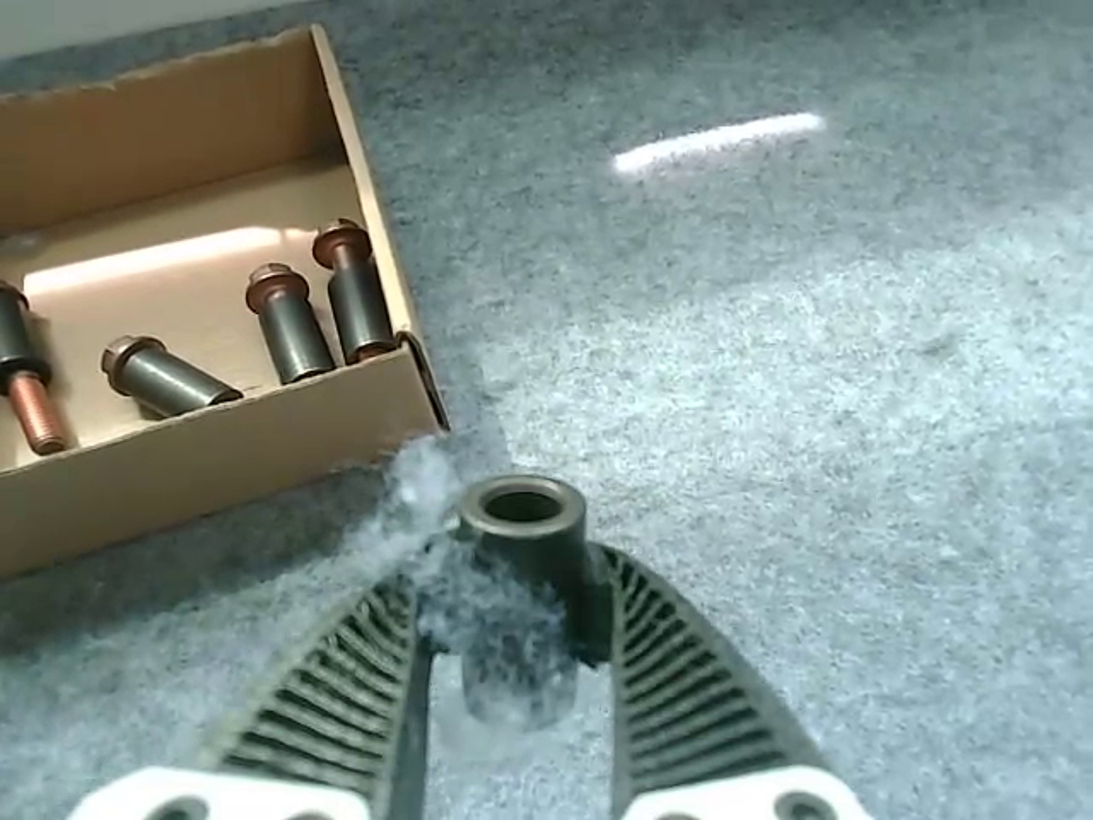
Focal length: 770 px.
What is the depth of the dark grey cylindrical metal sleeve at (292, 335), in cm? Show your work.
True size ~ 1.7 cm
Edge pixels: (266, 346), (319, 325)
Size in pixels = sqrt((319 - 266)**2 + (346 - 325)**2) = 57 px
Depth = focal length * true size / size in pixels = 770 * 1.7 / 57 = 23.0 cm
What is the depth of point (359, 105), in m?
0.332
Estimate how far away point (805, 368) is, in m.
0.248
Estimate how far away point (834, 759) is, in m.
0.187
